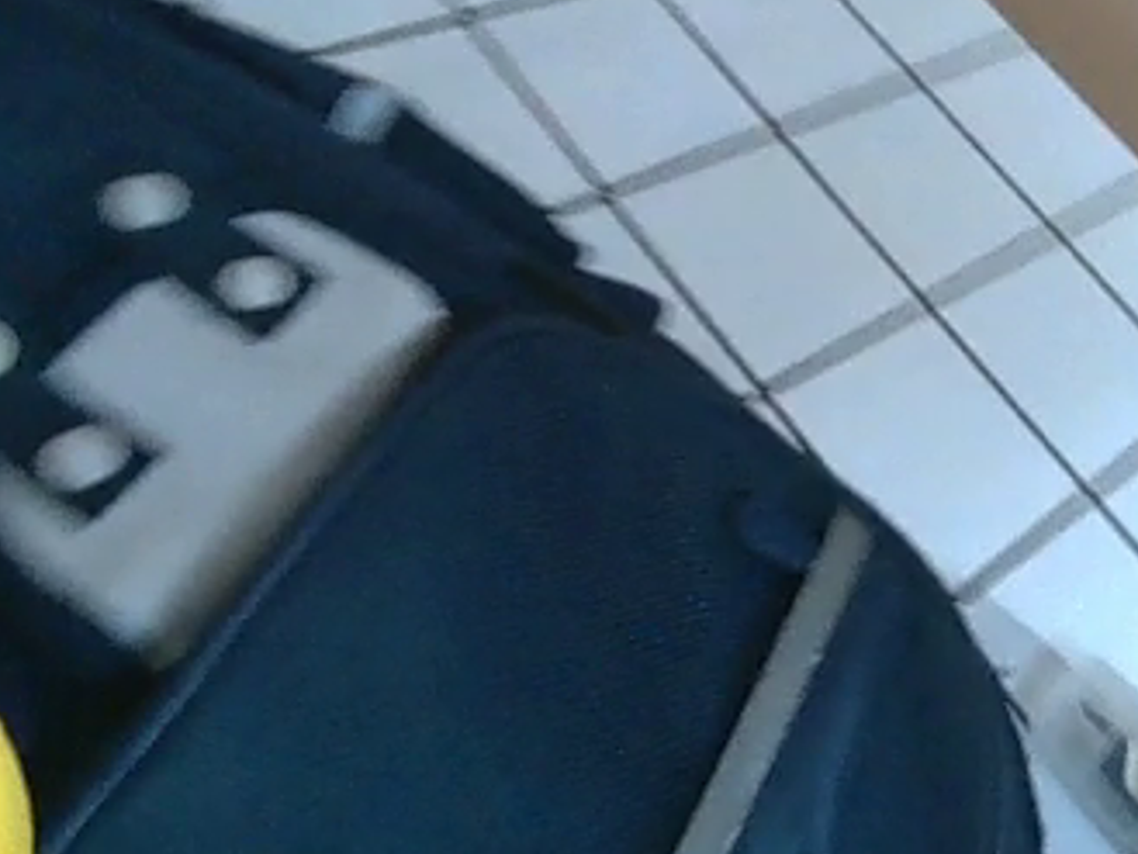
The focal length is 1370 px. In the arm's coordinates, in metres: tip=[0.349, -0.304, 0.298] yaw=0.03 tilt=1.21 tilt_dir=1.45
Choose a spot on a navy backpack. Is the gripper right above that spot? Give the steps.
Navy backpack: pixel (503, 741)
Going straight down, the gripper lands: below the image
Error right in the image ≈ 0.030 m
Error up in the image ≈ 0.077 m
Image right, in the arm's axes = (cos(yaw), sin(yaw)) = (cos(0.03), sin(0.03)) = (1.000, 0.030)
Image up, in the arm's axes = (-sin(yaw), cos(yaw)) = (-0.030, 1.000)
Move = error right × image right + error up × image up = 0.030 × (1.000, 0.030) + 0.077 × (-0.030, 1.000) = (0.028, 0.078) m
New position = tip + move = (0.349, -0.304) + (0.028, 0.078) = (0.377, -0.226) m
Length of the move = √(0.028² + 0.078²) = 0.083 m
Lined up (within 0.02 m)? 0.083 ≥ 0.02, so no
